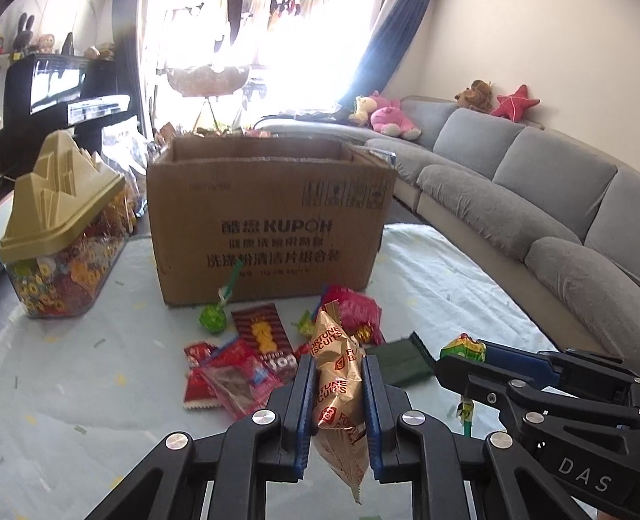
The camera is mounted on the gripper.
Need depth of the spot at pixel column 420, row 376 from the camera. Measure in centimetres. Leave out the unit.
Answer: 23.1
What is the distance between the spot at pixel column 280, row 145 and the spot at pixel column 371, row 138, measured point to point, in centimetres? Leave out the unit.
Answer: 176.0
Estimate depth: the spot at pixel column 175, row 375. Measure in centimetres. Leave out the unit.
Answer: 20.8
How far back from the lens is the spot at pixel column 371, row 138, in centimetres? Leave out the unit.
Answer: 190.9
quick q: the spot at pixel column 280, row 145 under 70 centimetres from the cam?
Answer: yes
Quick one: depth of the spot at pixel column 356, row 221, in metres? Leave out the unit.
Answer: 0.283
